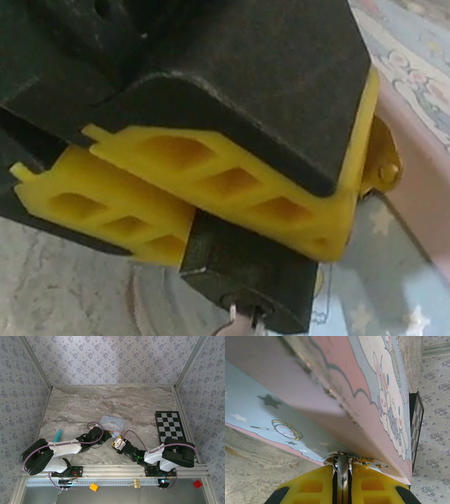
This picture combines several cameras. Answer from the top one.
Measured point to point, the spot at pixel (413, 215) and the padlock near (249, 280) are 0.038 m apart.
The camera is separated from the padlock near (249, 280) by 0.107 m.
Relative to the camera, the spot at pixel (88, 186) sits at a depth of 0.098 m.
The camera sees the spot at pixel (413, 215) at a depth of 0.118 m.
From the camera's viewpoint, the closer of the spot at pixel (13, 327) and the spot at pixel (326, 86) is the spot at pixel (326, 86).
